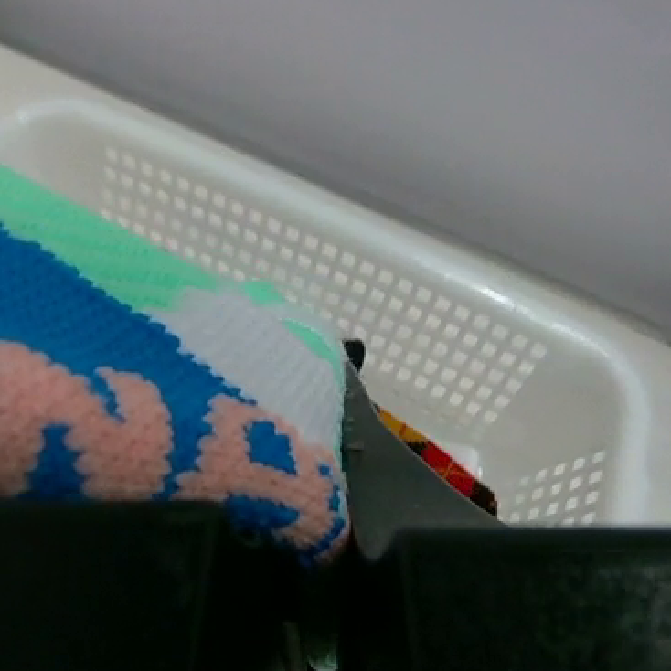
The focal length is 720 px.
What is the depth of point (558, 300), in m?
0.493
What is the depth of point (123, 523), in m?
0.034
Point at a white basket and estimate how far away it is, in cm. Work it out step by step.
Position in the image: (505, 381)
Opposite edges: (91, 105), (639, 488)
Span in pixels = √((639 - 91)² + (488 - 105)²) = 669 px
True span ≈ 31.5 cm
Depth = focal length × true span / span in pixels = 720 × 31.5 / 669 = 33.9 cm
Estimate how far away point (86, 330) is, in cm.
6.8
